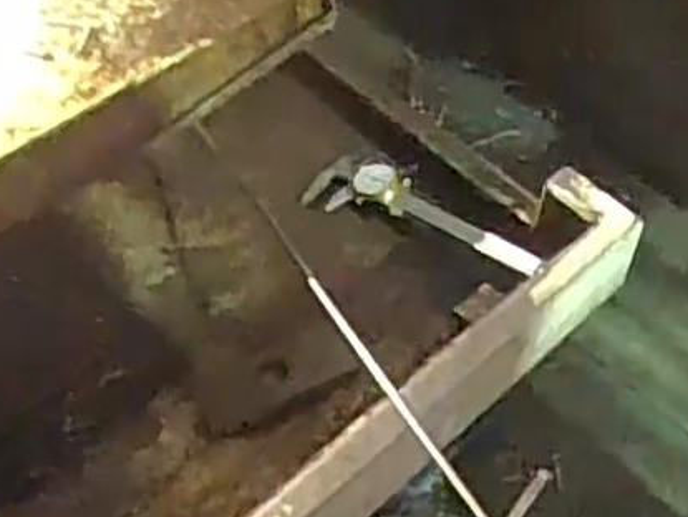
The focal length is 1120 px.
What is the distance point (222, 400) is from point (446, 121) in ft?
3.849

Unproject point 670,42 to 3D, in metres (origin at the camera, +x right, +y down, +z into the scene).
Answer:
(0.574, -0.380, 1.919)

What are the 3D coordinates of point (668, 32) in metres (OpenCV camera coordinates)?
(0.564, -0.393, 1.897)

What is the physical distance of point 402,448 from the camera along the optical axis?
0.701 meters

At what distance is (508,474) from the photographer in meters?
1.505

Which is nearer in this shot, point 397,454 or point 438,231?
point 397,454

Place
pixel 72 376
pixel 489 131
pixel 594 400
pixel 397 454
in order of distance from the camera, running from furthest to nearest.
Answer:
pixel 489 131
pixel 594 400
pixel 72 376
pixel 397 454

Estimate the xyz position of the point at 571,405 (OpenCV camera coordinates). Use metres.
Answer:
(0.327, 0.211, 1.601)

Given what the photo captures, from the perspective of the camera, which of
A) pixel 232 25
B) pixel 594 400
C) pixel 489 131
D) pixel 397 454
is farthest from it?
pixel 489 131

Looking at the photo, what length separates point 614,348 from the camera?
164.0cm

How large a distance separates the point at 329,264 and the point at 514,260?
0.169 meters

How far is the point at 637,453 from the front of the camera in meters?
1.576

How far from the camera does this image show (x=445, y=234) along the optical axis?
0.895m

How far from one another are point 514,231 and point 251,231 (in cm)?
22.2

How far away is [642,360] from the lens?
164.1cm

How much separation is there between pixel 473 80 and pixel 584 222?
111.3 centimetres

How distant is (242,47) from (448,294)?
0.258 metres

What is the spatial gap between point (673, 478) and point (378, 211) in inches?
33.44

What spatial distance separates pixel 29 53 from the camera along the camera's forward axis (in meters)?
0.738

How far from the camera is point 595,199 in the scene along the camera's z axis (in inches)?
31.65

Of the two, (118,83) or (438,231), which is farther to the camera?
(438,231)

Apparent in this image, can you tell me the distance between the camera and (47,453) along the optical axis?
852 mm

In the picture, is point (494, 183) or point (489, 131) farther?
point (489, 131)
